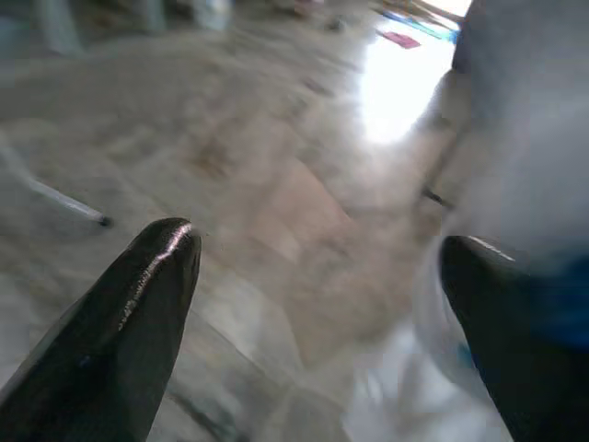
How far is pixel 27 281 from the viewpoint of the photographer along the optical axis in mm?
838

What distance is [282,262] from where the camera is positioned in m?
0.974

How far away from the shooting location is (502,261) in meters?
0.081

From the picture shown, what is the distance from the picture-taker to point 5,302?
2.655ft

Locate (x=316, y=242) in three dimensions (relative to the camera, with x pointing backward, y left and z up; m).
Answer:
(-1.044, -0.049, -0.066)

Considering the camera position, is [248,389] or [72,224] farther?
[72,224]

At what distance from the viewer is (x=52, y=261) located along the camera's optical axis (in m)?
0.873

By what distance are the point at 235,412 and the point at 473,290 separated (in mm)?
779

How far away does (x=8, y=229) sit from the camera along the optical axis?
2.960 ft

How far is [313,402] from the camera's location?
30.96 inches

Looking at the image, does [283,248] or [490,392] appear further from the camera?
[283,248]

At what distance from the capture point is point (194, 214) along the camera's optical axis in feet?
3.368

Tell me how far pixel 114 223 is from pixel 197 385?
464 millimetres

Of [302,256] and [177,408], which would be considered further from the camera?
[302,256]

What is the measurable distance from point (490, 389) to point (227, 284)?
86.1 centimetres

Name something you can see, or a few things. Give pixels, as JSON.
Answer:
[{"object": "white cloth", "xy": [525, 138]}]

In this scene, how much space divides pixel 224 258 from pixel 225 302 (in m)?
0.122

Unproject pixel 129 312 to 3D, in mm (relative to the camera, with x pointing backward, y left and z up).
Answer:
(-62, 28, -16)
